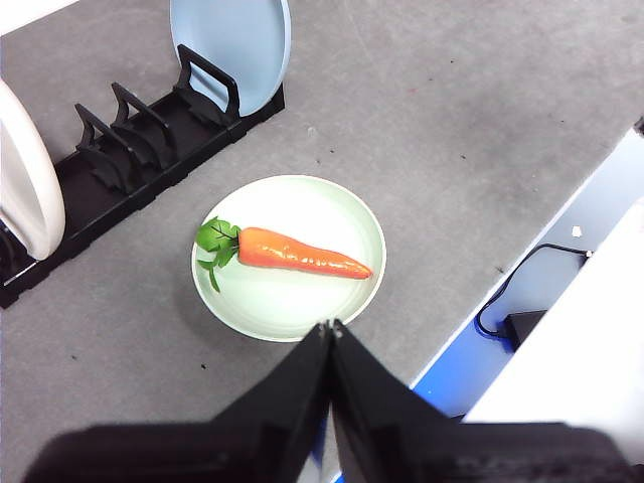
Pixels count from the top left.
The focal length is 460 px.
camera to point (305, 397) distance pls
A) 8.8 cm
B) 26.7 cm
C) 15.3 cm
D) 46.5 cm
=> A) 8.8 cm
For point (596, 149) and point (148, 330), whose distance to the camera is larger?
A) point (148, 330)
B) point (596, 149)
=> B) point (596, 149)
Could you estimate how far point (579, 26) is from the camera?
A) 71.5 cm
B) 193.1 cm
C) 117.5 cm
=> A) 71.5 cm
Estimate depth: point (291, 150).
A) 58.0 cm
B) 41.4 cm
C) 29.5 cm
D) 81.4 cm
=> A) 58.0 cm
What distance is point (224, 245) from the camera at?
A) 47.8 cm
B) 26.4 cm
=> A) 47.8 cm
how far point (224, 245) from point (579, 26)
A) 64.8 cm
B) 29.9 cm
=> A) 64.8 cm
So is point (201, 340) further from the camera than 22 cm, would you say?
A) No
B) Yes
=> B) Yes
